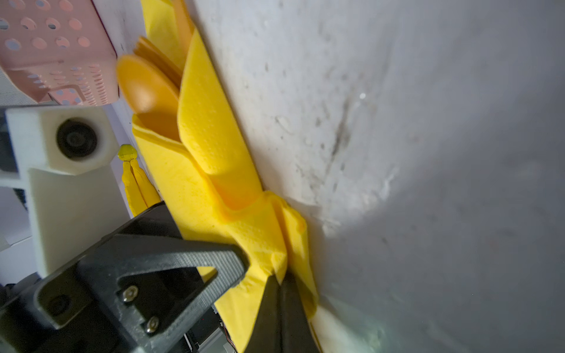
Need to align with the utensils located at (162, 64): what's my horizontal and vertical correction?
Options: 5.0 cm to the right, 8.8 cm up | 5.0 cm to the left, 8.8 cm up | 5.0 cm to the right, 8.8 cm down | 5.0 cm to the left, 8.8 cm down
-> 5.0 cm to the left, 8.8 cm up
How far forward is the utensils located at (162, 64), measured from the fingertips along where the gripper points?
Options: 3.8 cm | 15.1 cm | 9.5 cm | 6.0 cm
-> 3.8 cm
